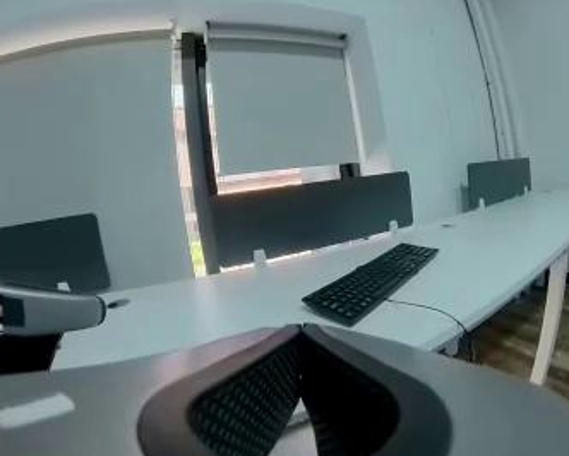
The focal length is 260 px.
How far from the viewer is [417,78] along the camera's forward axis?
104.9cm

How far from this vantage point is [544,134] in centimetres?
117.1

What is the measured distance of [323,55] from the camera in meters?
1.093

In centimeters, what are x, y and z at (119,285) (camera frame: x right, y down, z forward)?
(-60.7, 21.8, 88.1)

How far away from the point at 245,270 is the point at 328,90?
0.909 m

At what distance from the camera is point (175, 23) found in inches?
33.03

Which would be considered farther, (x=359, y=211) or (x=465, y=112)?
(x=465, y=112)

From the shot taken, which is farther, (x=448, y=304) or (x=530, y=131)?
(x=530, y=131)

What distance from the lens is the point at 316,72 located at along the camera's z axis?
43.04 inches

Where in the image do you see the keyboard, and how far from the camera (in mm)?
[372,278], 556 mm

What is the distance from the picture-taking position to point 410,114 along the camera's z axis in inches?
41.25

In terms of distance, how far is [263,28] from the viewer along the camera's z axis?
96.5 centimetres

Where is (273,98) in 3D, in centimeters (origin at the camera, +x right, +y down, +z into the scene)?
(-5.7, -56.4, 104.8)

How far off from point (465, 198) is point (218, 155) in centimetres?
127.2

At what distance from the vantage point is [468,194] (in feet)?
3.609

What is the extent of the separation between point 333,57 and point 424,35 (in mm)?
552

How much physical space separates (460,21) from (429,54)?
0.567 m

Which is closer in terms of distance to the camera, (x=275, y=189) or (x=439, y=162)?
(x=275, y=189)
